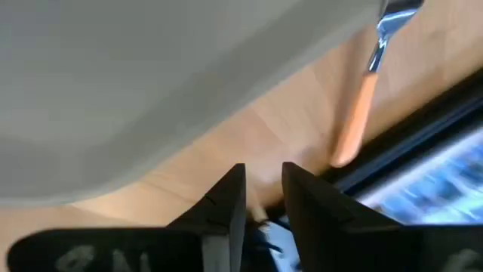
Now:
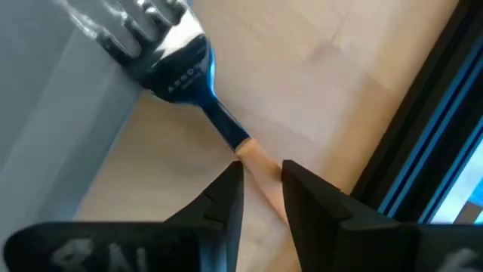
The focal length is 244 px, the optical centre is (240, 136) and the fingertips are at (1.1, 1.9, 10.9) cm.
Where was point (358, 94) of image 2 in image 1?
[430, 73]
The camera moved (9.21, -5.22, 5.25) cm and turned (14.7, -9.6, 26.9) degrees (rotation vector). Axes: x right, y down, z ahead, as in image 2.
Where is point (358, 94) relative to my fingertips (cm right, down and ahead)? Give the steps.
In image 1: (430, 73)
Lens distortion: small
Without the rotation = (430, 73) rotated by (-14.7, 9.6, -26.9) degrees = (444, 38)
Parallax in x = 444 - 358 = 86 px
Pixels from centre = 444 - 240 = 204 px
Depth = (focal length * move right - pixels from centre * move ahead) / parallax = (244 * 9.21 - 204 * 5.25) / 86 = (2247.24 - 1071) / 86 = 1176.24 / 86 = 13.7 cm
Right of the camera = (x - centre x) * depth / focal length = (358 - 240) * 13.7 / 244 = 6.6 cm
Down from the camera = (y - centre y) * depth / focal length = (94 - 136) * 13.7 / 244 = -2.4 cm
Offset = (right, down, depth) - fingertips = (6.6, -2.4, 13.7) - (1.1, 1.9, 10.9) = (5.5, -4.3, 2.8) cm
Is that point where the fingertips would close? no
